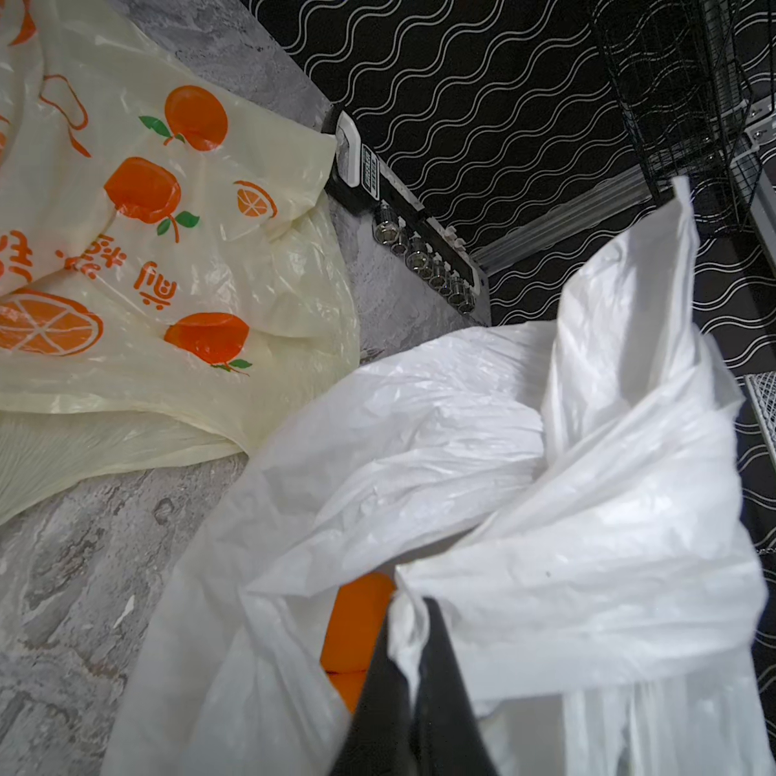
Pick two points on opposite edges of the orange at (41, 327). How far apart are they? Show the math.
Actual size ≈ 3.2 cm
Edge pixels: (38, 353), (46, 294)
Size in the image = √((46 - 38)² + (353 - 294)²) = 60 px
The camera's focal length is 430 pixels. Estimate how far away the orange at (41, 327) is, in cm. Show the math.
Depth = focal length · actual size / size in the image = 430 · 3.2 / 60 = 22.9 cm
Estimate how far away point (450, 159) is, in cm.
67.9
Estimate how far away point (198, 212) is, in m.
0.312
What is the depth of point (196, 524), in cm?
27.1
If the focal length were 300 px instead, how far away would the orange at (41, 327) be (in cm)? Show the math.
Depth = focal length · actual size / size in the image = 300 · 3.2 / 60 = 16.0 cm
